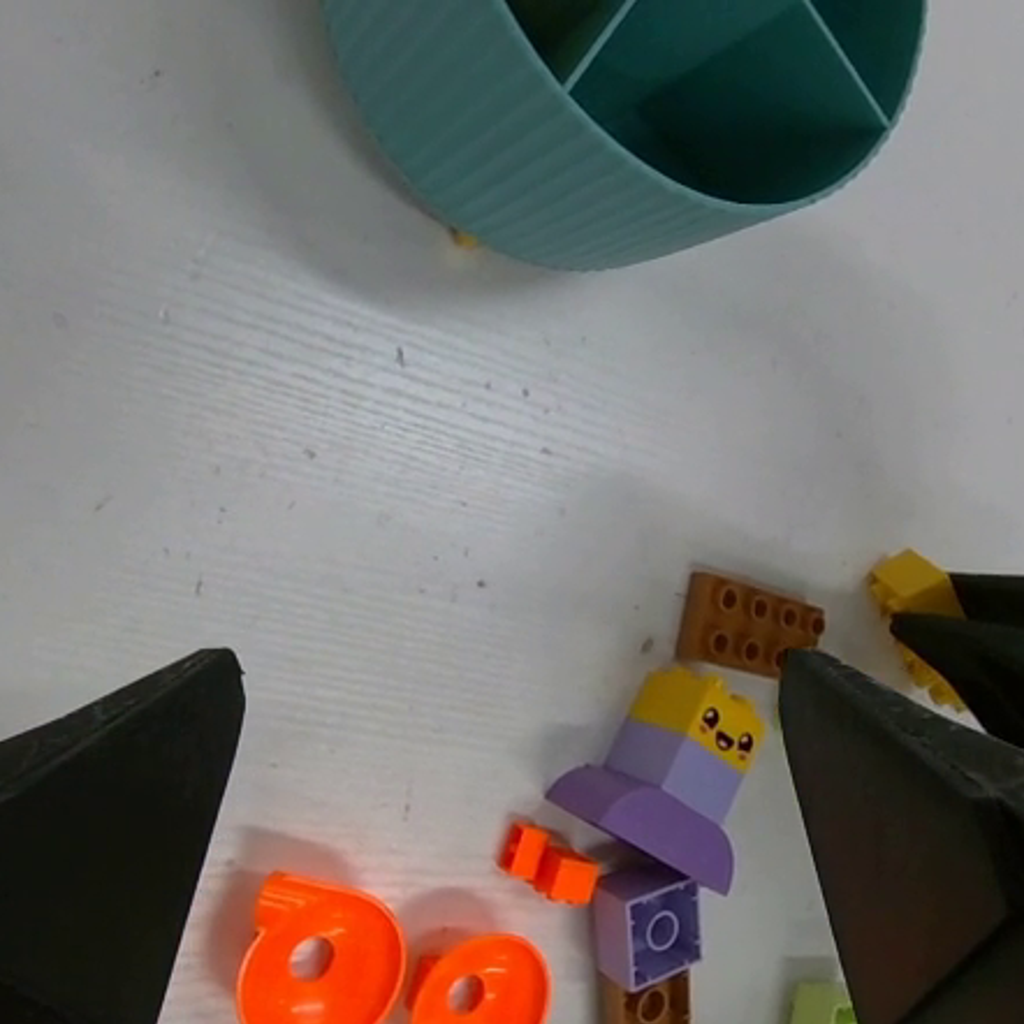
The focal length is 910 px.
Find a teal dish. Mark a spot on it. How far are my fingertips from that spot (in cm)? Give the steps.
Where the fingertips would meet: pixel (503, 667), depth ≈ 14.9 cm
Teal dish: pixel (582, 133), depth ≈ 18.9 cm
Ahead = object depth − fingertip depth = 18.9 − 14.9 = 4.0 cm
Right of the fingertips ≈ 1.5 cm
Down from the fingertips ≈ -10.8 cm
Total distance = √(ahead² + right² + down²) = √(4.0² + 1.5² + (-10.8)²) = 11.6 cm
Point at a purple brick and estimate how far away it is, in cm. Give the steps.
Position in the image: (649, 939)
Edges: (643, 866), (650, 984)
Size in the image = √((650 − 643)² + (984 − 866)²) = 118 px
Actual size ≈ 3.8 cm
Distance = focal length × actual size / size in the image = 910 × 3.8 / 118 = 29.3 cm
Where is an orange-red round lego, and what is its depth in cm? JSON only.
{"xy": [304, 1018], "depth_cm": 24.7}
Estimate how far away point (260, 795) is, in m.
0.25
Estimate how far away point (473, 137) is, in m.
0.21
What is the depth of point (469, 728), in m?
0.28
